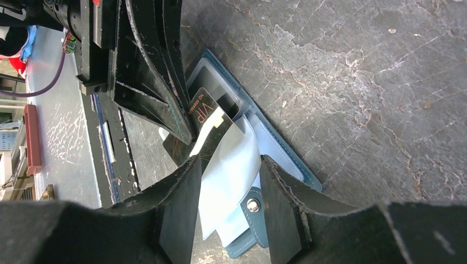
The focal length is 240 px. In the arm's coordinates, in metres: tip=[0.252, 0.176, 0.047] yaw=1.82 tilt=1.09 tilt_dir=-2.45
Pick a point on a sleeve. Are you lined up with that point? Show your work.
Sleeve: pixel (231, 165)
Going straight down, the gripper lands at: (247, 157)
Offset right in the picture ~ -0.014 m
Offset up in the picture ~ -0.006 m
Picture right, in the arm's axes = (cos(yaw), sin(yaw)) = (cos(1.82), sin(1.82)) = (-0.247, 0.969)
Picture up, in the arm's axes = (-sin(yaw), cos(yaw)) = (-0.969, -0.247)
Move = offset right * picture right + offset up * picture up = -0.014 * (-0.247, 0.969) + (-0.006) * (-0.969, -0.247) = (0.009, -0.012) m
Goal = tip + move = (0.252, 0.176) + (0.009, -0.012) = (0.261, 0.164) m
Distance to move = sqrt(0.009**2 + (-0.012)**2) = 0.015 m
Lined up (within 0.02 m)? 0.015 < 0.02, so yes
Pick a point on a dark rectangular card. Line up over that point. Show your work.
Dark rectangular card: pixel (202, 113)
Going straight down, the gripper lands at: (247, 157)
Offset right in the picture ~ -0.042 m
Offset up in the picture ~ 0.034 m
Picture right, in the arm's axes = (cos(yaw), sin(yaw)) = (cos(1.82), sin(1.82)) = (-0.247, 0.969)
Picture up, in the arm's axes = (-sin(yaw), cos(yaw)) = (-0.969, -0.247)
Move = offset right * picture right + offset up * picture up = -0.042 * (-0.247, 0.969) + 0.034 * (-0.969, -0.247) = (-0.023, -0.049) m
Goal = tip + move = (0.252, 0.176) + (-0.023, -0.049) = (0.229, 0.127) m
Distance to move = sqrt((-0.023)**2 + (-0.049)**2) = 0.054 m
Already lined up (within 0.02 m)? 0.054 >= 0.02, so no
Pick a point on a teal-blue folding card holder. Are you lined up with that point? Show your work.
Teal-blue folding card holder: pixel (278, 148)
Going straight down, the gripper lands at: (247, 157)
Offset right in the picture ~ 0.013 m
Offset up in the picture ~ 0.006 m
Picture right, in the arm's axes = (cos(yaw), sin(yaw)) = (cos(1.82), sin(1.82)) = (-0.247, 0.969)
Picture up, in the arm's axes = (-sin(yaw), cos(yaw)) = (-0.969, -0.247)
Move = offset right * picture right + offset up * picture up = 0.013 * (-0.247, 0.969) + 0.006 * (-0.969, -0.247) = (-0.009, 0.011) m
Goal = tip + move = (0.252, 0.176) + (-0.009, 0.011) = (0.243, 0.187) m
Distance to move = sqrt((-0.009)**2 + 0.011**2) = 0.014 m
Lined up (within 0.02 m)? 0.014 < 0.02, so yes
